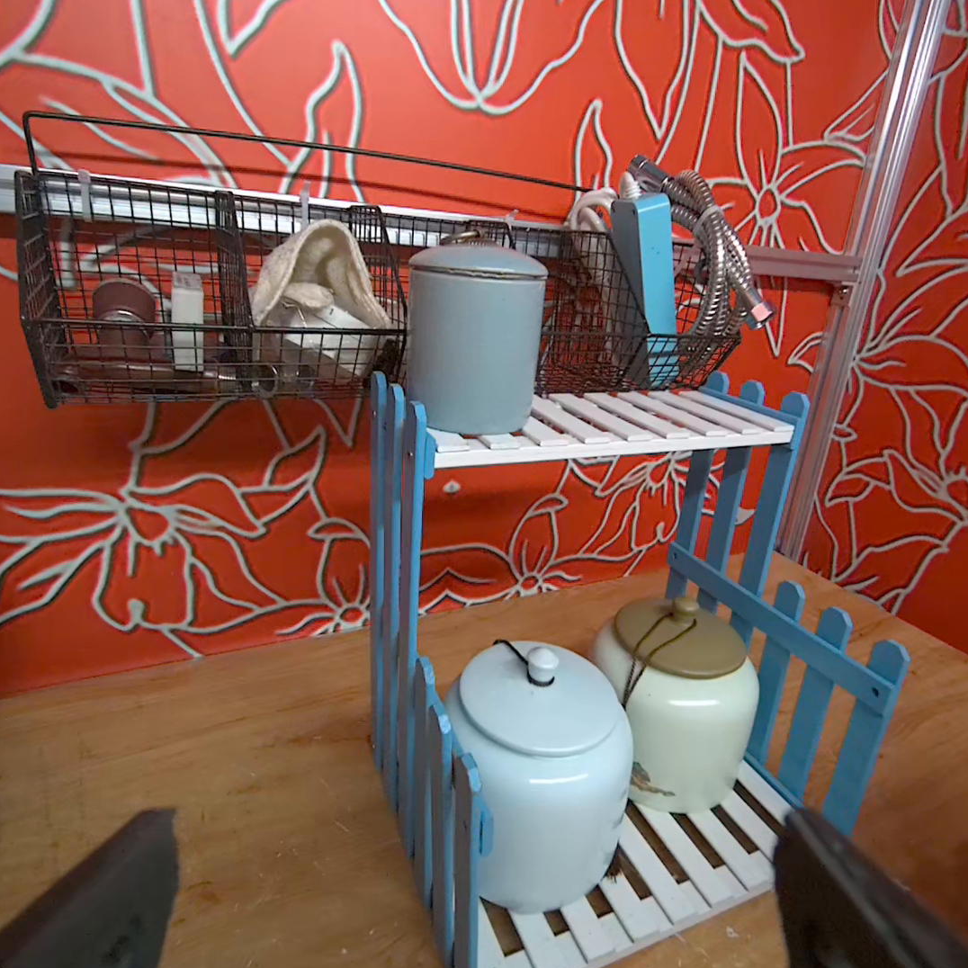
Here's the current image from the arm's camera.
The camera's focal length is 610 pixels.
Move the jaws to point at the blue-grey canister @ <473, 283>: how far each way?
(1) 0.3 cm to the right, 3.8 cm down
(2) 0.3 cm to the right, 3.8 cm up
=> 2
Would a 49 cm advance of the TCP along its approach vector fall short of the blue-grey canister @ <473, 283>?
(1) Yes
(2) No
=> 2
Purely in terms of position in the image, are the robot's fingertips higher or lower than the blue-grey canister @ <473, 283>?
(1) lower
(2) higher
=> 1
